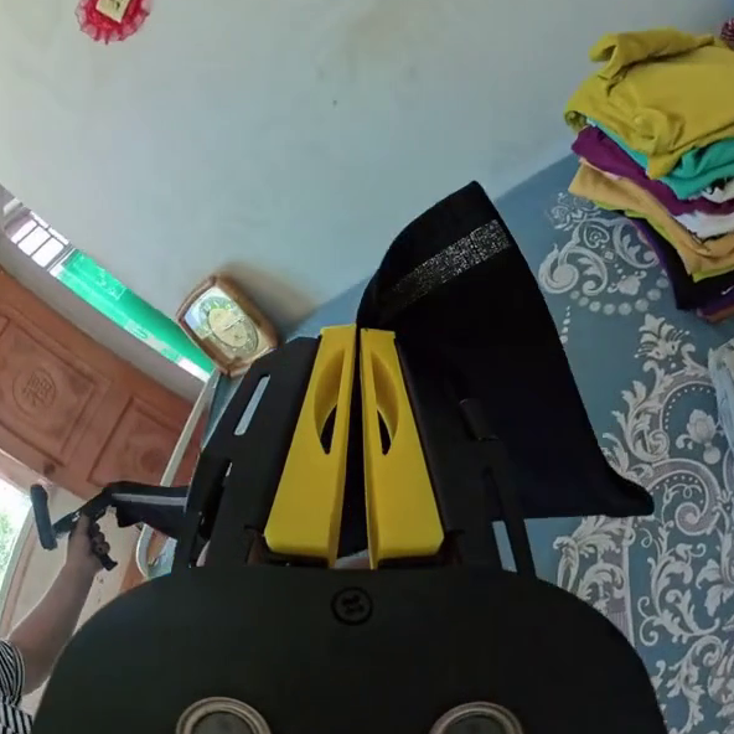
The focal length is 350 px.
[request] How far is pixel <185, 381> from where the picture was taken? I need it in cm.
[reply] The depth is 209.2 centimeters.
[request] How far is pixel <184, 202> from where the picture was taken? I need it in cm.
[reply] The depth is 82.7 centimeters.
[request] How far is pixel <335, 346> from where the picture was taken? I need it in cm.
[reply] The depth is 10.6 centimeters.
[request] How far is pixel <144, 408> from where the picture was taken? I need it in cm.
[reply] The depth is 187.4 centimeters.
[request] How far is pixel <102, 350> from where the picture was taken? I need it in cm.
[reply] The depth is 176.3 centimeters.
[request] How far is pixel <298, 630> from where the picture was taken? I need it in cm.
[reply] The depth is 4.4 centimeters.
